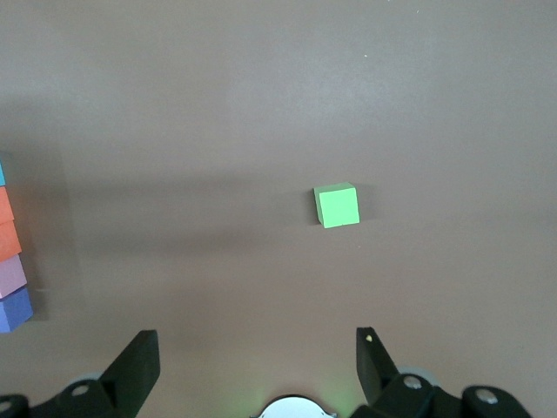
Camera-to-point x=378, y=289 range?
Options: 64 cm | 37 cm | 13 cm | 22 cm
64 cm
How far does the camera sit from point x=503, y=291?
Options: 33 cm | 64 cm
64 cm
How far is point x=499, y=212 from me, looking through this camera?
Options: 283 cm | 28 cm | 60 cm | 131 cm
60 cm
